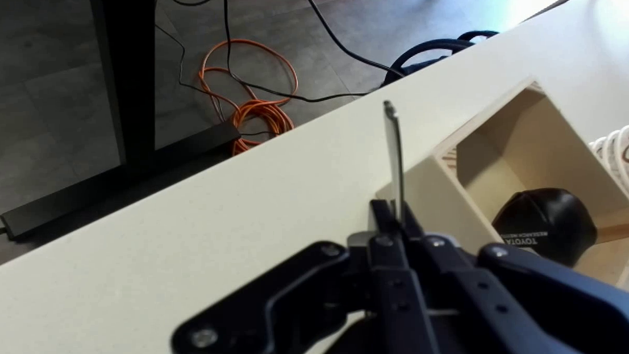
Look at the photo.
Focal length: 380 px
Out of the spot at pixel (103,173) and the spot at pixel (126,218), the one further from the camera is the spot at pixel (103,173).
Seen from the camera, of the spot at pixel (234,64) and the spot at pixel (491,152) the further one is the spot at pixel (234,64).
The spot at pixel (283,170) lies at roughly 234 mm from the camera.
